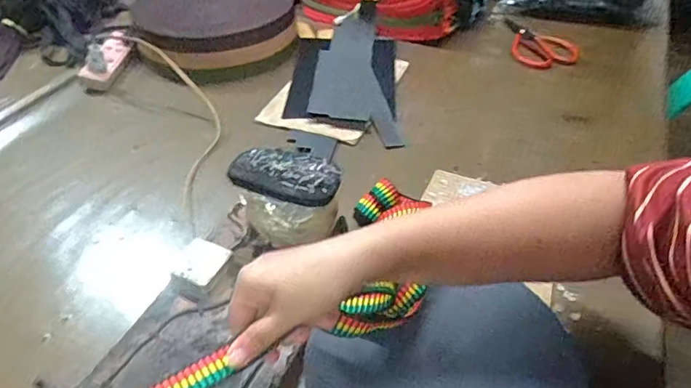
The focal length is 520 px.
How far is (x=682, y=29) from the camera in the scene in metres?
2.225

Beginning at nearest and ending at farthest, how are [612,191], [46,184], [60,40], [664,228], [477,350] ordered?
[664,228]
[612,191]
[477,350]
[46,184]
[60,40]

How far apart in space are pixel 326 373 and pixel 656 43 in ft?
2.516

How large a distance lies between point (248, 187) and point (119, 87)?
1.549 feet

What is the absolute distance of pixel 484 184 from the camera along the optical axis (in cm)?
60.7

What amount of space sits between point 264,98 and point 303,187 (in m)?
0.361

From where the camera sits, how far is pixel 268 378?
0.417 meters

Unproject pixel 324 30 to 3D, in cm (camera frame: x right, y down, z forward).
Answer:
(-3.8, -28.9, 91.0)

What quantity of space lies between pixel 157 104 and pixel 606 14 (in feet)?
2.652

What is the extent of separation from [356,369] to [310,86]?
490 mm

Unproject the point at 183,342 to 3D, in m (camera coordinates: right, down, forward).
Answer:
(-0.140, 0.129, 0.446)

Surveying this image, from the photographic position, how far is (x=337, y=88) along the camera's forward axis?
793mm

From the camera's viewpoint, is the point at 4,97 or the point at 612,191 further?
the point at 4,97

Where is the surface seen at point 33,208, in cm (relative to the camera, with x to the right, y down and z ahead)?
(-39.6, 1.9, 65.5)

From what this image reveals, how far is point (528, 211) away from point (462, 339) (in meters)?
0.133

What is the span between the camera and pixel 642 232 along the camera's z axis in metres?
0.340

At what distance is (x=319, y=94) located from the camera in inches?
31.07

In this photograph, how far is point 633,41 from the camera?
2.792ft

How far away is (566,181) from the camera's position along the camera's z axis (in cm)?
38.8

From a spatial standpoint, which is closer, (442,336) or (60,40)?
(442,336)

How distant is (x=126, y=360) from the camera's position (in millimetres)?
432

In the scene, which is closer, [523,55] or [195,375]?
[195,375]

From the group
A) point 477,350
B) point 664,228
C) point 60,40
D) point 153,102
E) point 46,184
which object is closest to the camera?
point 664,228
